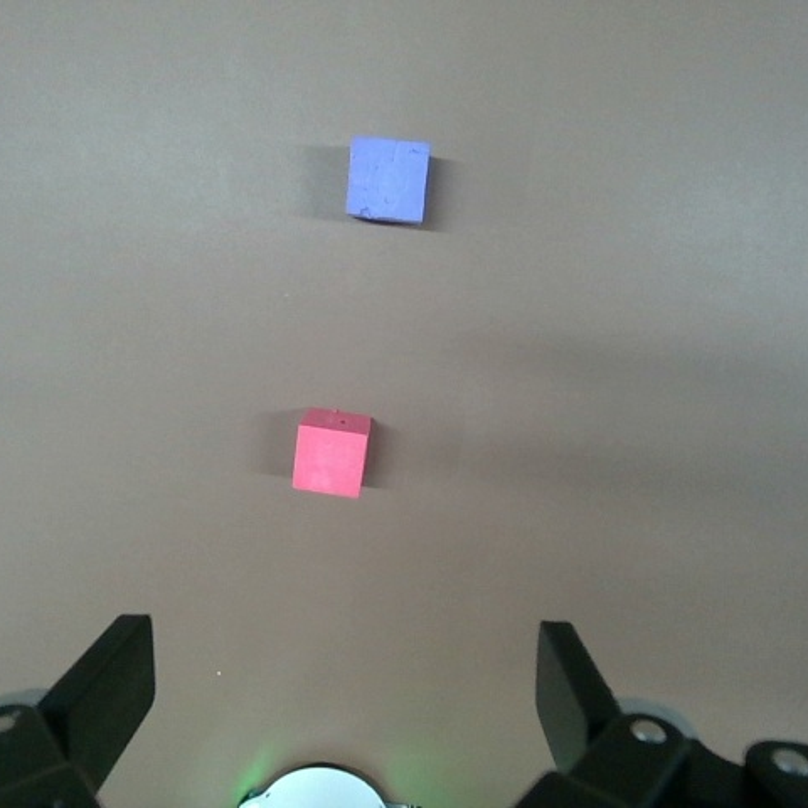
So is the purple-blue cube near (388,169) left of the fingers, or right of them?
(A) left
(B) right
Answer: B
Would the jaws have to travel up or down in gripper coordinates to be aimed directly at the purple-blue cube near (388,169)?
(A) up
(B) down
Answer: A
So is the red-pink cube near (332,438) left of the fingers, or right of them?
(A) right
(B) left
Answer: B
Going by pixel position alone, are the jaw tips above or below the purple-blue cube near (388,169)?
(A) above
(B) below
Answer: B
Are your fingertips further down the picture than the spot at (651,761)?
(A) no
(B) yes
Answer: A
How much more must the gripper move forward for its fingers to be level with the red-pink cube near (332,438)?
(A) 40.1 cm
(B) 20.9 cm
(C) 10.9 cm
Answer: A
